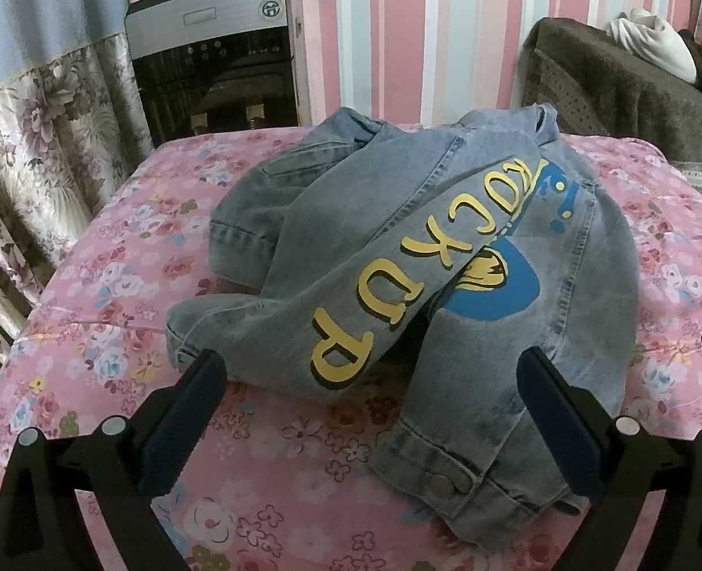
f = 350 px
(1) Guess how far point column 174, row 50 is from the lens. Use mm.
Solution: 528mm
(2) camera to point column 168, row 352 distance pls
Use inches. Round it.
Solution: 10in
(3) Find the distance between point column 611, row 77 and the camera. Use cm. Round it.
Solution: 49cm
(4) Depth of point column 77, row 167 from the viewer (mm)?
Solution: 552mm
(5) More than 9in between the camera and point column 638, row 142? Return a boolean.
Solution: true
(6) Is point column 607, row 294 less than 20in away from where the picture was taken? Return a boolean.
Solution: true
